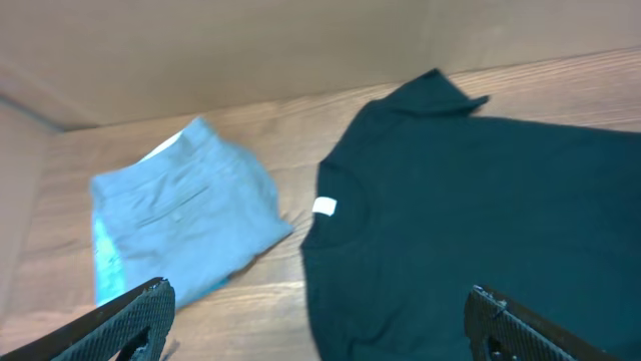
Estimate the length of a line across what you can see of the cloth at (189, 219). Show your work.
Physical span ≈ 23.6 cm
Edges: (153, 156), (224, 279)
Span in pixels = sqrt((224 - 153)^2 + (279 - 156)^2) = 142 px
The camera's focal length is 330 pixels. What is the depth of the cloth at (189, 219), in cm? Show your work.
Distance from the camera = focal length * physical span / span in pixels = 330 * 23.6 / 142 = 54.8 cm
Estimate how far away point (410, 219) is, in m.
0.57
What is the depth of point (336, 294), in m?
0.53
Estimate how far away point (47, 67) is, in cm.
53.4
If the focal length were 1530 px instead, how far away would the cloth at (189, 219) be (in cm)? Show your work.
Distance from the camera = focal length * physical span / span in pixels = 1530 * 23.6 / 142 = 254.3 cm
